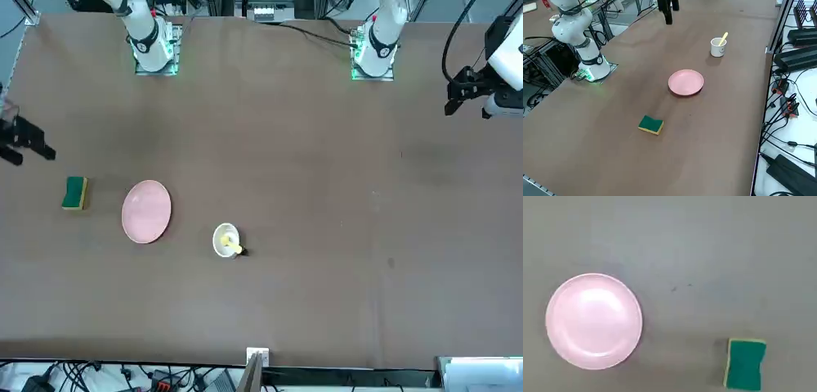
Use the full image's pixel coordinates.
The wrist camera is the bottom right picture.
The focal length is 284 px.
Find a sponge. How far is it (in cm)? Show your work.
Position in the image: (744, 363)
Edge pixels: (742, 390), (747, 338)
Size in pixels = √((747 − 742)² + (390 − 338)²) = 52 px
True size ≈ 10.4 cm
Depth = focal length × true size ÷ size in pixels = 284 × 10.4 ÷ 52 = 56.8 cm
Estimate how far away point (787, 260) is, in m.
0.555
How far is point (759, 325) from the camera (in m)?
0.574
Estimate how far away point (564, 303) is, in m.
0.598
